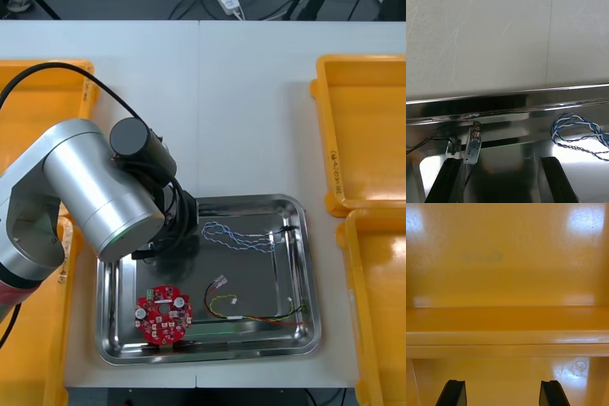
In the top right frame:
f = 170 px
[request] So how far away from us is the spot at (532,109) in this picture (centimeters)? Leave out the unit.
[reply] 14.7
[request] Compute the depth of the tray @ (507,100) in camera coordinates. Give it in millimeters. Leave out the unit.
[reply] 140
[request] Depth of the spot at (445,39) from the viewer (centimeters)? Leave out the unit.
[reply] 11.5
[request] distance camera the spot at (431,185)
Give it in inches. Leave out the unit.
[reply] 5.9
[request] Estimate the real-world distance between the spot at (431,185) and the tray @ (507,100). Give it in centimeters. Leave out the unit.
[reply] 10.1
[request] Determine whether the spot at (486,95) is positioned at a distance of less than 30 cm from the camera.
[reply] Yes
